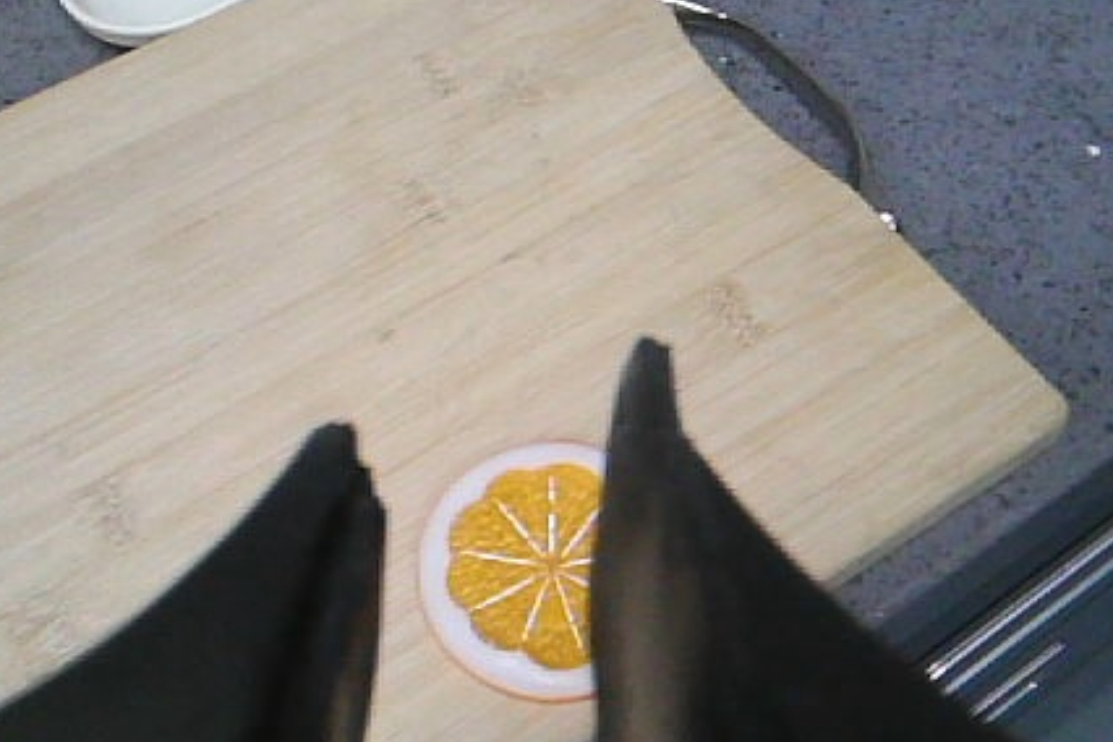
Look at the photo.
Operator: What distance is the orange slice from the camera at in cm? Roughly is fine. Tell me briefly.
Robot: 28 cm, roughly.
